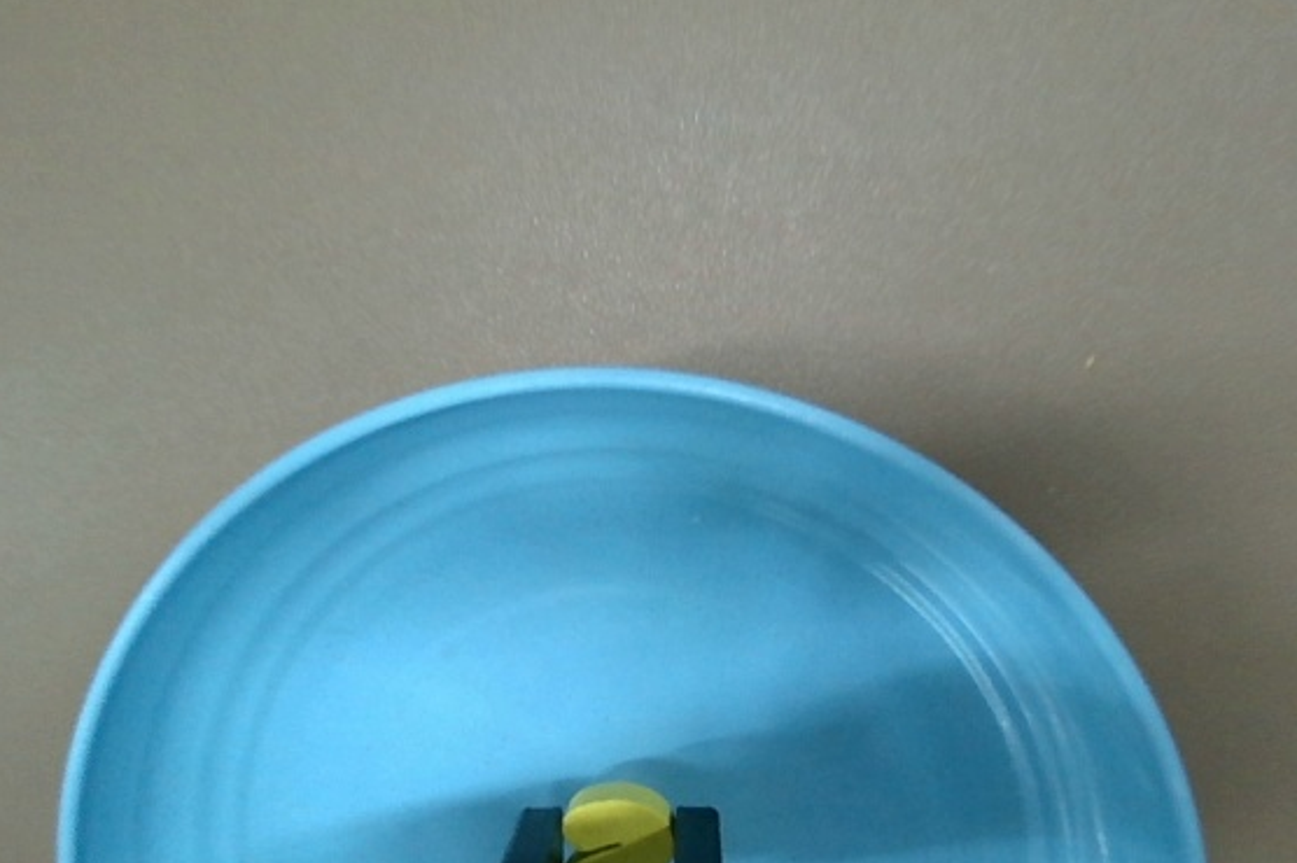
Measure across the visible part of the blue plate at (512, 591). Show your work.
Real size ≈ 17.6 cm
Edges: (92, 688), (1164, 729)
Apparent size = √((1164 - 92)² + (729 - 688)²) = 1073 px
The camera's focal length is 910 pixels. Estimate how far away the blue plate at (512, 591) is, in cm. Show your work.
Depth = focal length · real size / apparent size = 910 · 17.6 / 1073 = 14.9 cm
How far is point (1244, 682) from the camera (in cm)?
16.6
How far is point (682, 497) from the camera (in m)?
0.16
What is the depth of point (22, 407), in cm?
17.5
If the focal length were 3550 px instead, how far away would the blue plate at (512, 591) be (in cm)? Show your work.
Depth = focal length · real size / apparent size = 3550 · 17.6 / 1073 = 58.2 cm
